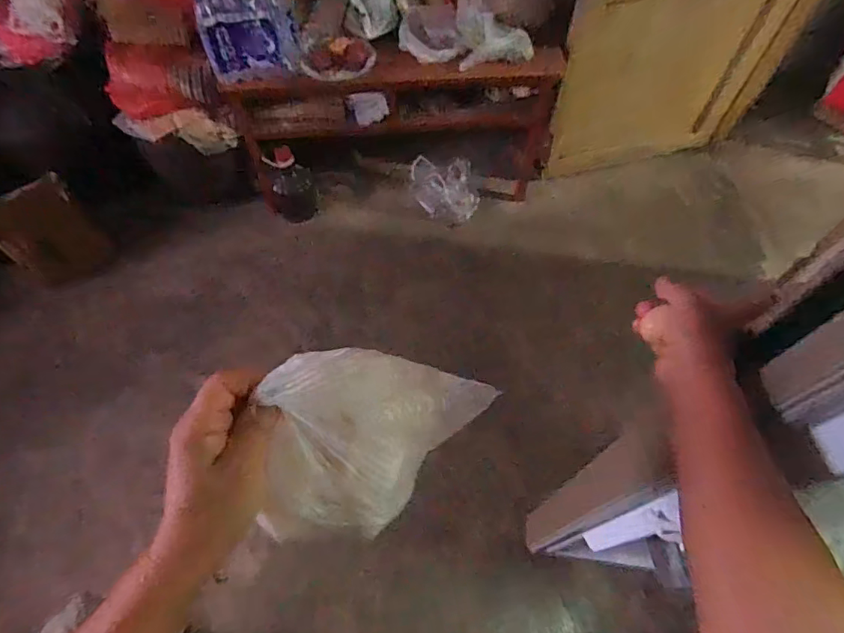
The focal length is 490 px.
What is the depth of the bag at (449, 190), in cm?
178.3
